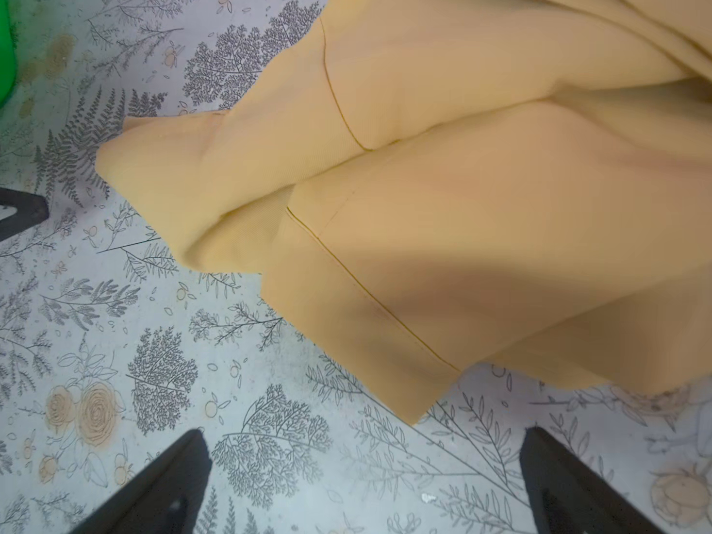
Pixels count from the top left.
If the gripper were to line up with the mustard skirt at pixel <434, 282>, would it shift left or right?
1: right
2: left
1: right
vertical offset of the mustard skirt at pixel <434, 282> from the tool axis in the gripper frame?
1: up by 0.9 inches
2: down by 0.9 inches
1: up by 0.9 inches
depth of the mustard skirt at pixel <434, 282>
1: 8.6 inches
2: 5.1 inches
2: 5.1 inches
